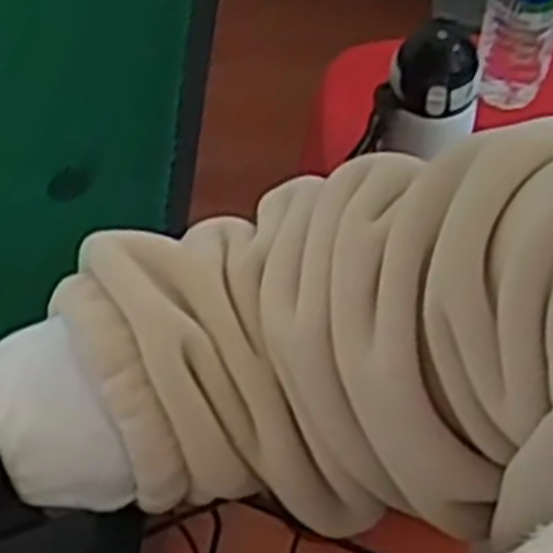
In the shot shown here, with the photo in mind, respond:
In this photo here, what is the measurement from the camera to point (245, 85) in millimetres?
1733

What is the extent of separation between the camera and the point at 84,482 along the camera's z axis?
0.412 m

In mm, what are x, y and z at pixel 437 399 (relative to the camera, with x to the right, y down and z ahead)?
(55, 42, 371)

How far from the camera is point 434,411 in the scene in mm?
372

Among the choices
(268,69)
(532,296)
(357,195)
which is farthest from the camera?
(268,69)

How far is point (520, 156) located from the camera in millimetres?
365

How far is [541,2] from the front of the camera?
878 mm

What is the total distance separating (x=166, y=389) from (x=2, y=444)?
6.5 cm

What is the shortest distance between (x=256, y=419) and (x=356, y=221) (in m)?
0.087

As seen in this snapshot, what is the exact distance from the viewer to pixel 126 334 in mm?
408

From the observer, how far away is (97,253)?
43.0 centimetres

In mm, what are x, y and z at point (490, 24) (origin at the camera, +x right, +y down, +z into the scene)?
(181, -213, 917)

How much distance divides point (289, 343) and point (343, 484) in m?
0.071

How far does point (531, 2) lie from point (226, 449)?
0.583m

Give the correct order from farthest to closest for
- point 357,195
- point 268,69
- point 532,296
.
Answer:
point 268,69, point 357,195, point 532,296

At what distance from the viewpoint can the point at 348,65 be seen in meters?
1.039

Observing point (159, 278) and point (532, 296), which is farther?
point (159, 278)

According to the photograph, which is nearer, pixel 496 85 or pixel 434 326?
pixel 434 326

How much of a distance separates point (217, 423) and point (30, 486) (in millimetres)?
75

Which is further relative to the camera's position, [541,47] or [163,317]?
[541,47]

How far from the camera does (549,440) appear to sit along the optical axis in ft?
1.020

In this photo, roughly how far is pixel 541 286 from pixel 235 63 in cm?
142.5

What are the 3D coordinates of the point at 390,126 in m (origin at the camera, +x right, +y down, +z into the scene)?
(0.090, -0.119, 0.856)
